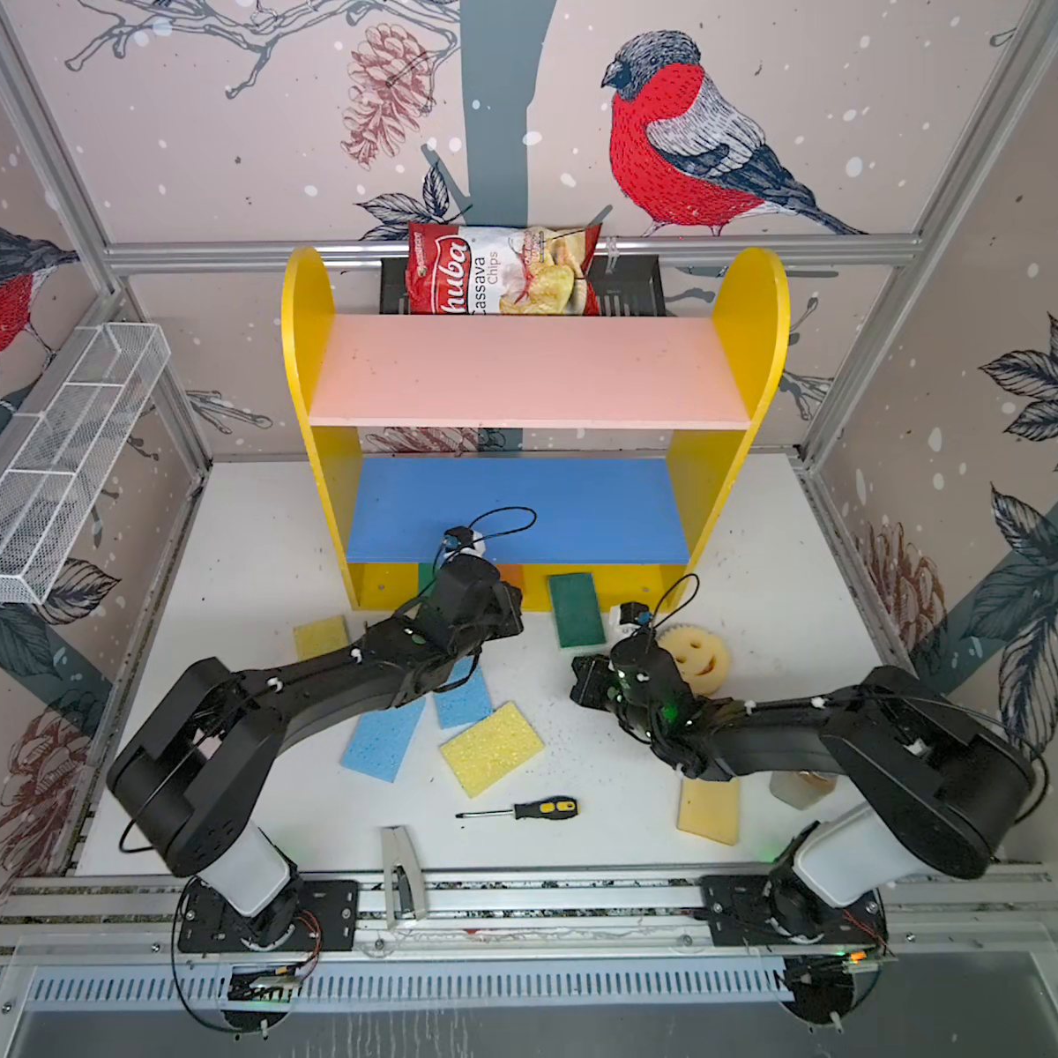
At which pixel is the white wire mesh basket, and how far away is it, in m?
(11, 544), 0.713 m
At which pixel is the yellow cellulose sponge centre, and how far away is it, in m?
(488, 749), 0.861 m
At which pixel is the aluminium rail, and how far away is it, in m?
(404, 912), 0.738 m
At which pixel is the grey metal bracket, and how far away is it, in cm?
(398, 848), 77.7 cm
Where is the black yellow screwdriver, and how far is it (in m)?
(549, 804), 0.810 m
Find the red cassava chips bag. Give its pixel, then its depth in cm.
(452, 271), 88.4 cm
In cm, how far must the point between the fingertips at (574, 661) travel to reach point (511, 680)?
9.6
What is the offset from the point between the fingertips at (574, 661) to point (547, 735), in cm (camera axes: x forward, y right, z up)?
-4.1, -4.4, -9.3
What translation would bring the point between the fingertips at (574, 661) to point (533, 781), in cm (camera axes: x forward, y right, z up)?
-7.7, -6.6, -14.1
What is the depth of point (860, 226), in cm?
93.7
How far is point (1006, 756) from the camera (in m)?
0.468
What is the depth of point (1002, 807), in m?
0.455
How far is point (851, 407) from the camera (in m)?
1.152
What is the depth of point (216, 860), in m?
0.477
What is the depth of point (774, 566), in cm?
106.9
